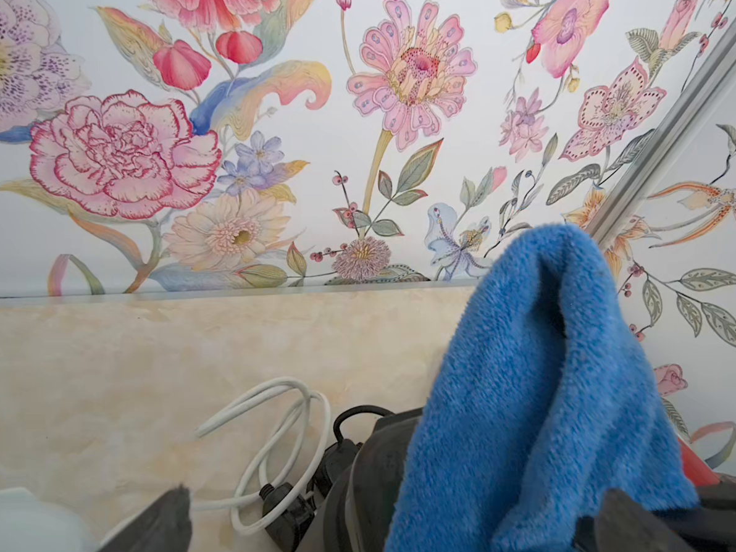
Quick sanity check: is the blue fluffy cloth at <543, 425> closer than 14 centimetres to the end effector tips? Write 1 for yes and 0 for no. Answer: 1
